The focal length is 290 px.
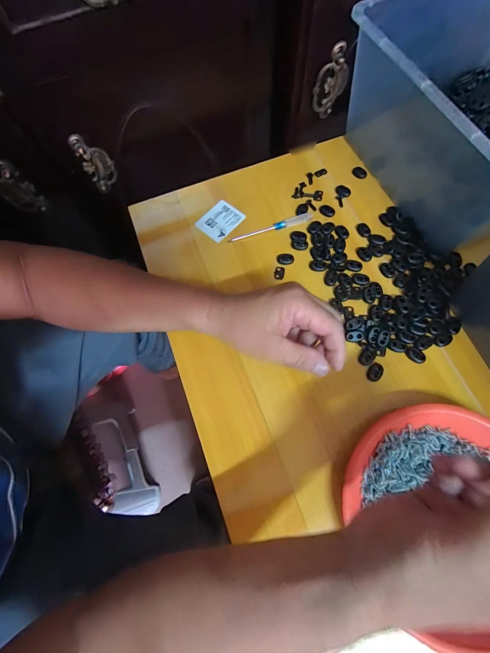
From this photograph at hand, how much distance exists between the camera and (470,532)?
15.0 cm

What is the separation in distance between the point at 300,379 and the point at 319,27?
1.368 feet

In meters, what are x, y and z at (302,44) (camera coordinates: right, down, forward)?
(0.072, -0.348, 0.357)

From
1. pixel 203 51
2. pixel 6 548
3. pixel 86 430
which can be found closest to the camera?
pixel 6 548

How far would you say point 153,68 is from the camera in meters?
0.372

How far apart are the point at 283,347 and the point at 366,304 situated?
0.163 m

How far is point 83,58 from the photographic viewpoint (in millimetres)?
331

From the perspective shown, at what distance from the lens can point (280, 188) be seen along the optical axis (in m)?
0.527

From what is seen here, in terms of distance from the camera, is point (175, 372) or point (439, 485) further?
point (175, 372)

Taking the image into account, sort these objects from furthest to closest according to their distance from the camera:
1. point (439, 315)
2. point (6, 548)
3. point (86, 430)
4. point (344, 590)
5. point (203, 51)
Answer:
point (86, 430)
point (203, 51)
point (439, 315)
point (6, 548)
point (344, 590)

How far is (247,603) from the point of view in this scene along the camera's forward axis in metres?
0.192

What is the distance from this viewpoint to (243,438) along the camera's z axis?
0.319m

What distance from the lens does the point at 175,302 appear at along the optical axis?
0.286m

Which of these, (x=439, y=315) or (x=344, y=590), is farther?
(x=439, y=315)

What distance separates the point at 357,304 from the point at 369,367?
8.0 cm

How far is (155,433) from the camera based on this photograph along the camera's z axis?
0.785 meters

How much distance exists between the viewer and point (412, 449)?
28.6 centimetres

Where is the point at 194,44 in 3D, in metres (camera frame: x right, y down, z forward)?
(-0.064, -0.359, 0.369)

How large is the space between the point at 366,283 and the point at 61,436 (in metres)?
0.472

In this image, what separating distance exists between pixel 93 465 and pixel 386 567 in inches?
19.09

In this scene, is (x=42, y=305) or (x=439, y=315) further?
(x=439, y=315)

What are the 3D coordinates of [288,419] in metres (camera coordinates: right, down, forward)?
(0.049, 0.104, 0.321)

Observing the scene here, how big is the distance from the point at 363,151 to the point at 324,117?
3.21 inches
